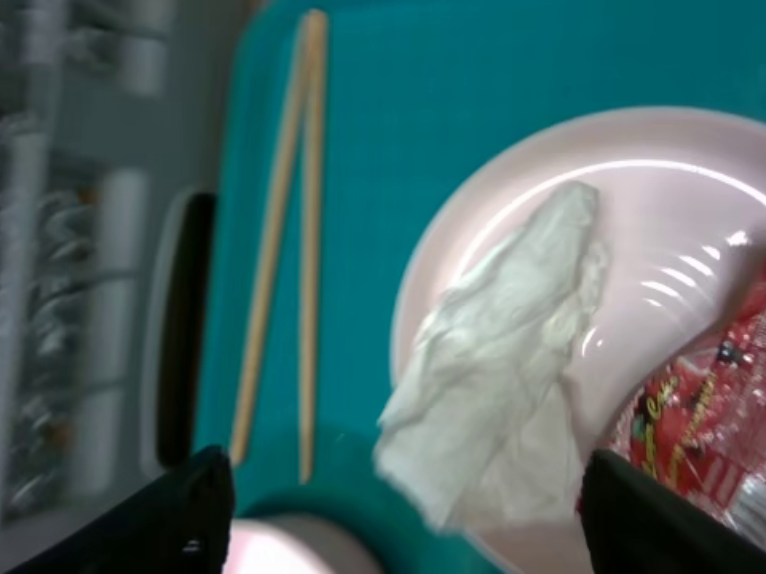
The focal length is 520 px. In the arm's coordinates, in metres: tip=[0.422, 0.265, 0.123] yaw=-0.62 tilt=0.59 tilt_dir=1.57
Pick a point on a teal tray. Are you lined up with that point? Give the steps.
Teal tray: pixel (461, 72)
Spot straight below the gripper: (511, 386)
Error right in the image ≈ -0.028 m
Error up in the image ≈ 0.141 m
Image right, in the arm's axes = (cos(yaw), sin(yaw)) = (cos(-0.62), sin(-0.62)) = (0.814, -0.581)
Image up, in the arm's axes = (-sin(yaw), cos(yaw)) = (0.581, 0.814)
Move = error right × image right + error up × image up = -0.028 × (0.814, -0.581) + 0.141 × (0.581, 0.814) = (0.059, 0.131) m
Target = tip + move = (0.422, 0.265) + (0.059, 0.131) = (0.481, 0.396) m
Distance to move = √(0.059² + 0.131²) = 0.144 m
Lined up (within 0.02 m)? 0.144 ≥ 0.02, so no
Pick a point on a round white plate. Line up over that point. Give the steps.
Round white plate: pixel (699, 172)
Spot straight below the gripper: (511, 386)
Error right in the image ≈ 0.067 m
Error up in the image ≈ 0.081 m
Image right, in the arm's axes = (cos(yaw), sin(yaw)) = (cos(-0.62), sin(-0.62)) = (0.814, -0.581)
Image up, in the arm's axes = (-sin(yaw), cos(yaw)) = (0.581, 0.814)
Move = error right × image right + error up × image up = 0.067 × (0.814, -0.581) + 0.081 × (0.581, 0.814) = (0.102, 0.027) m
Target = tip + move = (0.422, 0.265) + (0.102, 0.027) = (0.524, 0.292) m
Distance to move = √(0.102² + 0.027²) = 0.106 m
Lined up before the move (within 0.02 m)? 0.106 ≥ 0.02, so no
